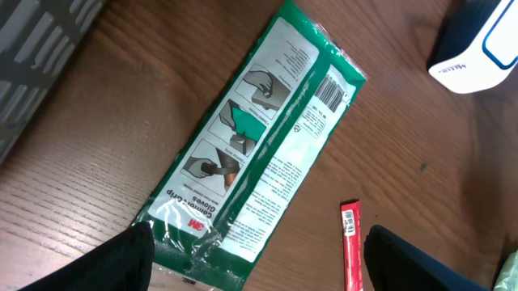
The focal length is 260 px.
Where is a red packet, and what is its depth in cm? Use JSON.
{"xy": [350, 208], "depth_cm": 34.2}
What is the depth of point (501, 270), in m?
0.50
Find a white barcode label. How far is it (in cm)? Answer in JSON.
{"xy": [350, 227], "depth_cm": 34.0}
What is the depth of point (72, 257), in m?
0.23
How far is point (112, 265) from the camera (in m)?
0.07
